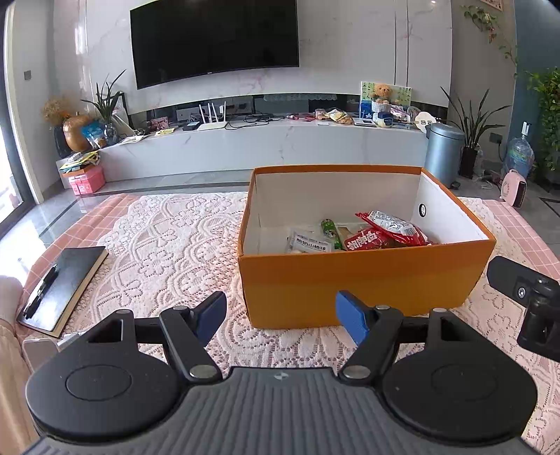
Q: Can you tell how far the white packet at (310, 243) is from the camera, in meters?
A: Close to 0.316 meters.
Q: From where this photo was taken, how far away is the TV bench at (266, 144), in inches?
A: 63.0 inches from the camera.
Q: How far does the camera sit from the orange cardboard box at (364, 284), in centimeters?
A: Roughly 24.5 centimeters.
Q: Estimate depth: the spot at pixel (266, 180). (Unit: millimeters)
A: About 398 millimeters.
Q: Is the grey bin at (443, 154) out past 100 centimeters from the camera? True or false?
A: true
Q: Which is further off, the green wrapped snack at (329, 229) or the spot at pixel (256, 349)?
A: My answer is the green wrapped snack at (329, 229).
